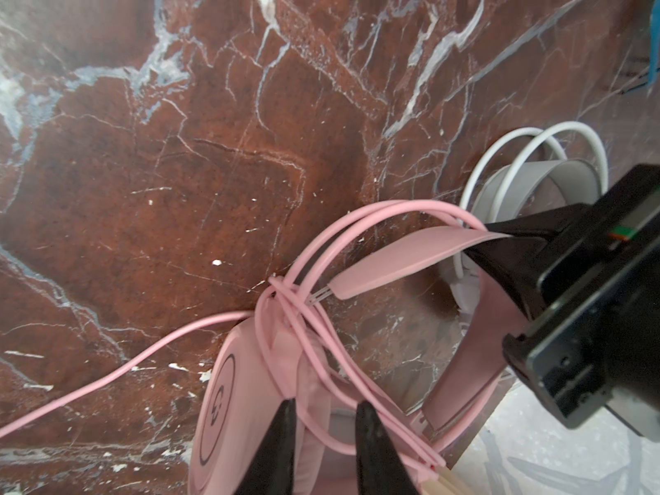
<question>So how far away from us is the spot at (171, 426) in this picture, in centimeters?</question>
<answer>19.7</answer>
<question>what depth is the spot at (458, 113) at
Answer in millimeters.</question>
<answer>228</answer>
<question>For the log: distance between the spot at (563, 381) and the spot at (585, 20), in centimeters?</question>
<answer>31.1</answer>
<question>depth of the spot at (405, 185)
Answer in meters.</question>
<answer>0.226</answer>
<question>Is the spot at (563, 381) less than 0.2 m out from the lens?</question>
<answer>Yes.</answer>
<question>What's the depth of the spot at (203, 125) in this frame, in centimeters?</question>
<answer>14.7</answer>
